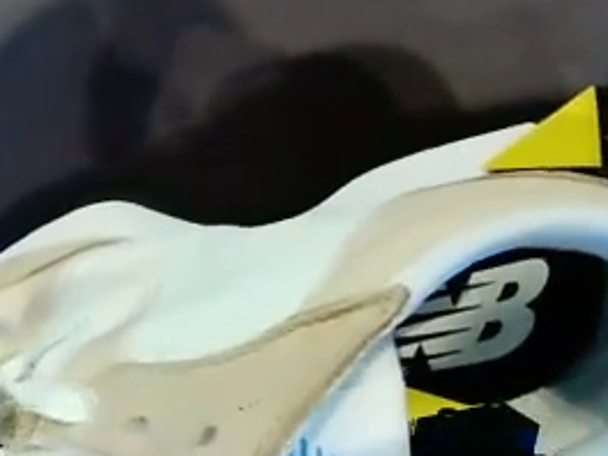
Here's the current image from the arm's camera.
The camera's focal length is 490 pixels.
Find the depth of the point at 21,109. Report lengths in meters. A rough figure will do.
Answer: Somewhere near 0.16 m.
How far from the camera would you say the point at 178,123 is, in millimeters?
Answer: Depth: 163 mm.
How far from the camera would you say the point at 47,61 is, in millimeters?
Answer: Roughly 157 mm.
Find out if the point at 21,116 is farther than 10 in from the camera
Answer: No
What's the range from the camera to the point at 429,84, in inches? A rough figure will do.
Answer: 6 in.
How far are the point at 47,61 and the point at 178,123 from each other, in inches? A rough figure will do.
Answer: About 2 in.
